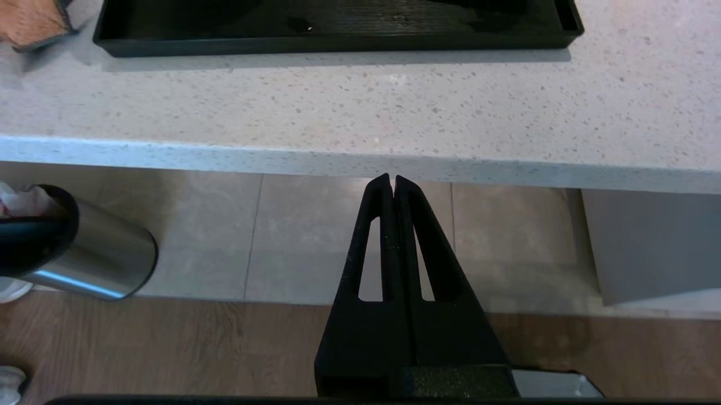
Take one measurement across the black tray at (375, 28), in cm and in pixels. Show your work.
Actual size: about 36.3 cm
Opposite edges: (96, 28), (583, 28)
Size in pixels = 583 - 96 = 487 px
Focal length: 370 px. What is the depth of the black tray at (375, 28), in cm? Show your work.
Depth = focal length * actual size / size in pixels = 370 * 36.3 / 487 = 27.6 cm
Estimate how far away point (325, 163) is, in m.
0.268
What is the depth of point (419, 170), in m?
0.268
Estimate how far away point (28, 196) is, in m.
0.682
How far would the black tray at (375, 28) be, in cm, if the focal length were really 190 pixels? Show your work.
Depth = focal length * actual size / size in pixels = 190 * 36.3 / 487 = 14.2 cm
